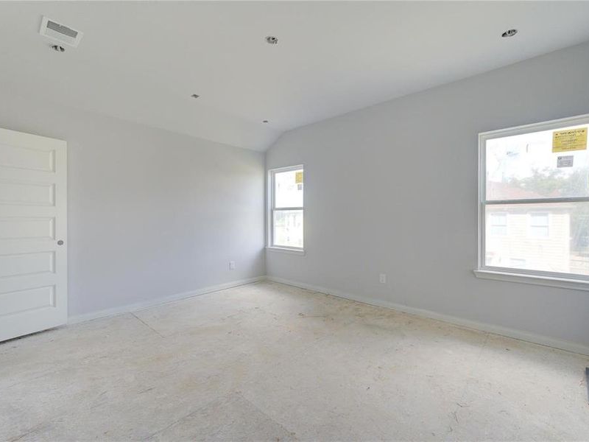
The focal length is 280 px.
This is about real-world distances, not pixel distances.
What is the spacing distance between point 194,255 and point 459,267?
3.60 m

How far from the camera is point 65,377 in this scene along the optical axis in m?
2.13

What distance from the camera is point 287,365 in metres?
2.32

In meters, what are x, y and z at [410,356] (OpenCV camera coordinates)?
(1.01, 1.18, 2.45)

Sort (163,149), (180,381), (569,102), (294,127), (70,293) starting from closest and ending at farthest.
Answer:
(180,381) < (569,102) < (70,293) < (163,149) < (294,127)

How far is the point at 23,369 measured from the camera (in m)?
2.24

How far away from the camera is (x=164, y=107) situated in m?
3.57

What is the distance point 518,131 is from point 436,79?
0.99m

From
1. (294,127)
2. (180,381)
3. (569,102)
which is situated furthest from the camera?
(294,127)

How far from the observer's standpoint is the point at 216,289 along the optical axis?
4.58 m

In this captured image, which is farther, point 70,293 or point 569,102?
point 70,293

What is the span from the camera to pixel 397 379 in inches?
82.9

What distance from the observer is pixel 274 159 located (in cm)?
517

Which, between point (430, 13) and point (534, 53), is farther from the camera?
point (534, 53)

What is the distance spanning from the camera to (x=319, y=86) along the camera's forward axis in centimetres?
325

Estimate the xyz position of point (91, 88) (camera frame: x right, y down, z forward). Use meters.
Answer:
(-2.19, -1.44, 3.01)

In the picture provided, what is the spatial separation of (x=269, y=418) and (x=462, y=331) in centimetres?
231

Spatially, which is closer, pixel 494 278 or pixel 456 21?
pixel 456 21

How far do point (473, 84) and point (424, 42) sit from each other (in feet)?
3.28

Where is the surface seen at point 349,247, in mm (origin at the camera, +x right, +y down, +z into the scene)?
(806, 396, 4128)

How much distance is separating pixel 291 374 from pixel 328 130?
3432 millimetres

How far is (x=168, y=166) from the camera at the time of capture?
4032 millimetres

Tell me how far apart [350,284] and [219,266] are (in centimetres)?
214
